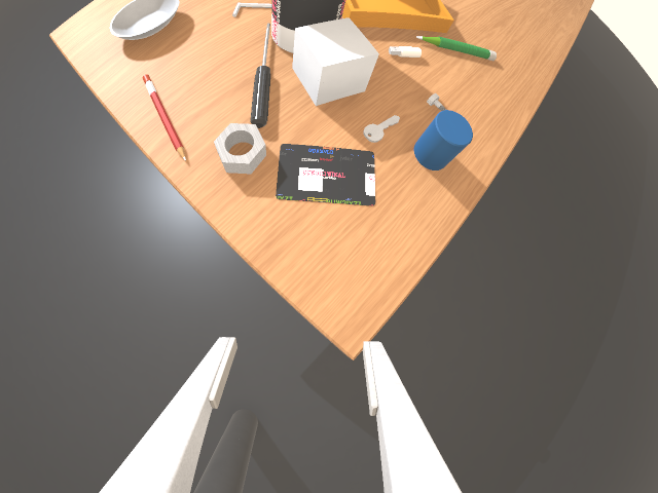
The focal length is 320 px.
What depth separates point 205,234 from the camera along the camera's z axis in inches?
40.89

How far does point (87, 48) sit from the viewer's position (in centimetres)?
27.1

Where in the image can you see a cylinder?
(443,140)

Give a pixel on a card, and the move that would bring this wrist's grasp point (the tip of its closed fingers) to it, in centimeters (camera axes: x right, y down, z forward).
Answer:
(326, 175), offset (0.8, -9.7, 16.3)

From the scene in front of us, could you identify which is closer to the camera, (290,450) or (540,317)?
(290,450)

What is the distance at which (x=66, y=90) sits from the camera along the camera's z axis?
1.070 metres

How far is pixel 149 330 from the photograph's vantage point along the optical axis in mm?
944

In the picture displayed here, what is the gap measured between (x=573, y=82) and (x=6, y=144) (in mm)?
3508

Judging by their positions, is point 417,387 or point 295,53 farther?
point 417,387

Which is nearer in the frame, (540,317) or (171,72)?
(171,72)

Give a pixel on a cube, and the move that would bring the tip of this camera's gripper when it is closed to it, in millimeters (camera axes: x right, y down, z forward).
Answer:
(332, 60), offset (14, -191, 127)

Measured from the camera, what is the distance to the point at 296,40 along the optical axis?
0.250 metres

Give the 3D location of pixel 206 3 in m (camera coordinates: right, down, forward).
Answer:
(-0.158, -0.313, 0.304)

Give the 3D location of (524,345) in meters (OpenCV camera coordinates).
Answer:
(0.822, 0.416, 1.116)

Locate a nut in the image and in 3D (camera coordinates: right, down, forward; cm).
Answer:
[239,137], at (-7.9, -9.6, 25.9)

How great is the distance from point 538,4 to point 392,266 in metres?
0.679

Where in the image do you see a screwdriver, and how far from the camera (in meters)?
[261, 89], 0.267 meters

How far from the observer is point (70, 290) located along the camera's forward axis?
0.918 metres

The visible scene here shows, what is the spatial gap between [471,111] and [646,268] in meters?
2.214

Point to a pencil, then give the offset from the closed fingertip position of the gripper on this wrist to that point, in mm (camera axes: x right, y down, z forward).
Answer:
(163, 116), offset (-146, -158, 148)

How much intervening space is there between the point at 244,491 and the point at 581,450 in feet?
5.419

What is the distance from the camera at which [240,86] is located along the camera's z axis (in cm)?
28.1

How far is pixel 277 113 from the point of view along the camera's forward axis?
0.918 ft
